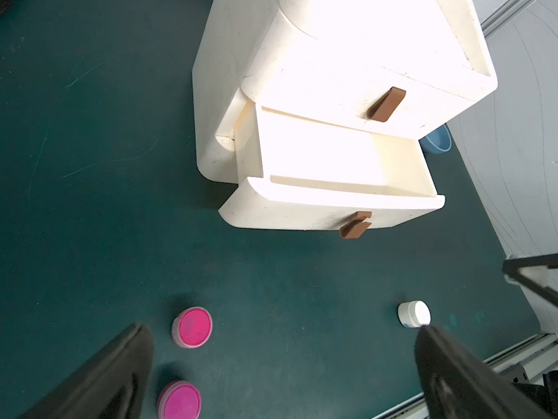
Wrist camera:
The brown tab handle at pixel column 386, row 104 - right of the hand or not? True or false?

True

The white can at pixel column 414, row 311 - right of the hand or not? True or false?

True

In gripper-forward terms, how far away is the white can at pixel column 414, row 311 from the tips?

About 22.3 centimetres

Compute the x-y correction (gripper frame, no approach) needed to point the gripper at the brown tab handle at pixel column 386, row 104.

Right 9.6 centimetres, up 3.2 centimetres

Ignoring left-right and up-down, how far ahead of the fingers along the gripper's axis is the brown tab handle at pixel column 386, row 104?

About 20.6 centimetres

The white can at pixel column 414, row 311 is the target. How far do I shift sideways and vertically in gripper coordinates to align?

Right 19.0 centimetres, down 25.2 centimetres

